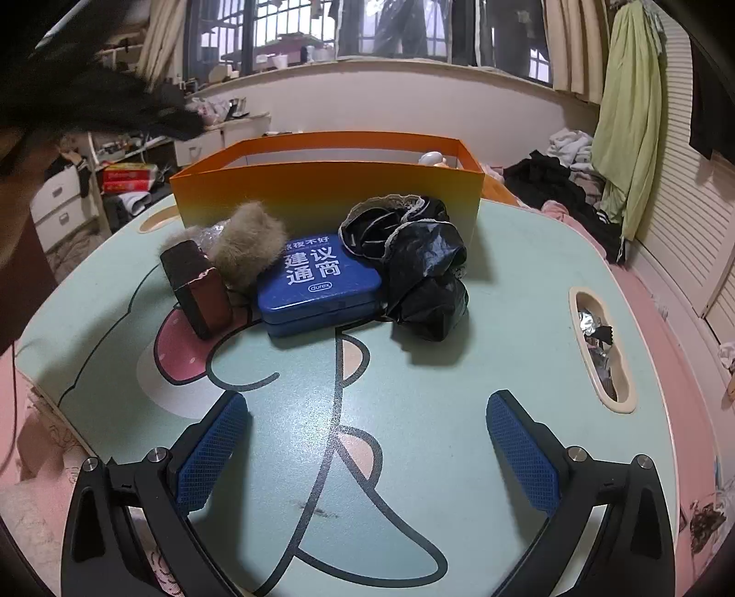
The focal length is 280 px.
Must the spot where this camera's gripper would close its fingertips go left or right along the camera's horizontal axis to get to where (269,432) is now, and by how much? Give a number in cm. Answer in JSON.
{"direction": "left", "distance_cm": 4.2}

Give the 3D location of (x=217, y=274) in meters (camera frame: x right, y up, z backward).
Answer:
(-0.075, 0.019, -0.127)

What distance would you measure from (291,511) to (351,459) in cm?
3.2

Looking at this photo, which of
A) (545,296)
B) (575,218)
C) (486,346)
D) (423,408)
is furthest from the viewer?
(575,218)

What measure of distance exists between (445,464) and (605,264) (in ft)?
0.85

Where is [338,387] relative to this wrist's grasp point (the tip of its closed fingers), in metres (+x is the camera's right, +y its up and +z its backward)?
(-0.014, 0.002, 0.004)

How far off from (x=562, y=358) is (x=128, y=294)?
0.32 metres

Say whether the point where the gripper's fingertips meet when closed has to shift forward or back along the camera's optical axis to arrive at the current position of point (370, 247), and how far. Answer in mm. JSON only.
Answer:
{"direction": "forward", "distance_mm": 23}

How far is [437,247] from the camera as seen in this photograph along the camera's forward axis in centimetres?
12.5

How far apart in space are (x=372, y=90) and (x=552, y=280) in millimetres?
1465

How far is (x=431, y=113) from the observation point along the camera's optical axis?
113.8 centimetres

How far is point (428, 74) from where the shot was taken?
100.0 cm

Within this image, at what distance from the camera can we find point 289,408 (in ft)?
0.38

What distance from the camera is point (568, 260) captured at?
20.6cm

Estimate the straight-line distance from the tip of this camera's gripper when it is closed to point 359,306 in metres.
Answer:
0.04

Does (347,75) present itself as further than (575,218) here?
Yes

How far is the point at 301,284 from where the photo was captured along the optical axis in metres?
0.14

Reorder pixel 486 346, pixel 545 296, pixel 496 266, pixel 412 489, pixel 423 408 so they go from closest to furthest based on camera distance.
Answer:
pixel 412 489 → pixel 423 408 → pixel 486 346 → pixel 545 296 → pixel 496 266

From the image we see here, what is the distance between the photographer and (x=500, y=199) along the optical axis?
0.992 ft

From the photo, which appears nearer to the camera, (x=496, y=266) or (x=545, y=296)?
(x=545, y=296)

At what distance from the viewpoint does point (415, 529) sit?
0.08m

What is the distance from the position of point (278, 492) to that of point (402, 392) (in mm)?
69

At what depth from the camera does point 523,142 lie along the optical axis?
107.2cm

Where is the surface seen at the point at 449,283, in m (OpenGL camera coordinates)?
(0.037, 0.013, -0.122)

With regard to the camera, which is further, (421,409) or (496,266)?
(496,266)

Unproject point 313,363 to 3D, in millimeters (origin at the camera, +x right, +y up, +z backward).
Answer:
(-26, -25, -135)

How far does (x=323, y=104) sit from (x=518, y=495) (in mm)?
1691
